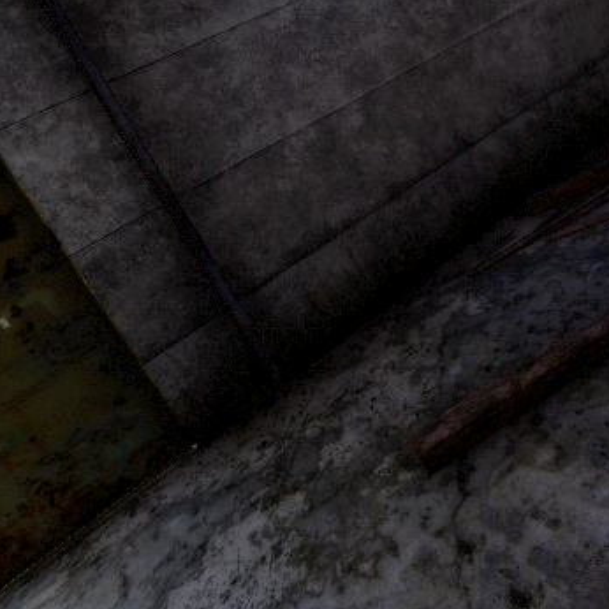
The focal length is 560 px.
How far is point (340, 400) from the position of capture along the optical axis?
19.6 ft

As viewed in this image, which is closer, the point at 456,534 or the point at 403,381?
the point at 456,534

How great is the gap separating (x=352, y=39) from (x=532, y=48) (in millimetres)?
3007

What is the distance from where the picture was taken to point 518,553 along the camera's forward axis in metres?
3.49

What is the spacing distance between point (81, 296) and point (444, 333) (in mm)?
3793

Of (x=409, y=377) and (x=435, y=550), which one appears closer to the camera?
(x=435, y=550)

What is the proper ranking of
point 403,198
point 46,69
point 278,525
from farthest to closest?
point 403,198 → point 46,69 → point 278,525

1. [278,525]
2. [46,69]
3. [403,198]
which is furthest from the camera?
[403,198]

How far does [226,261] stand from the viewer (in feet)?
21.0

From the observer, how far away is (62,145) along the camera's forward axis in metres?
5.62

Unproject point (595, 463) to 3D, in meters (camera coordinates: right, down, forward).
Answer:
(1.90, 1.02, 3.67)

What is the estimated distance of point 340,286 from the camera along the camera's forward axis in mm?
6984

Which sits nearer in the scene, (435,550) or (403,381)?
(435,550)

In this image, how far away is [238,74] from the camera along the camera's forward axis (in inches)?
240

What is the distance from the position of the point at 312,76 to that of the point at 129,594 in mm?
5371

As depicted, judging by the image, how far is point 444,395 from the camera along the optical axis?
202 inches

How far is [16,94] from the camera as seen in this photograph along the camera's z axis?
540cm

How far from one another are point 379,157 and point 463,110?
1.52 meters

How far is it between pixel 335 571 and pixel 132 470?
3199 millimetres

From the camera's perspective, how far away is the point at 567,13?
25.3ft

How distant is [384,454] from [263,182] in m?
3.25

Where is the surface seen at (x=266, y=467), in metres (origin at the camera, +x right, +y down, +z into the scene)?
(-0.32, 1.48, 5.68)

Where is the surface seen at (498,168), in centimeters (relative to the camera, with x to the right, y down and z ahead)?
(280, -196, 764)
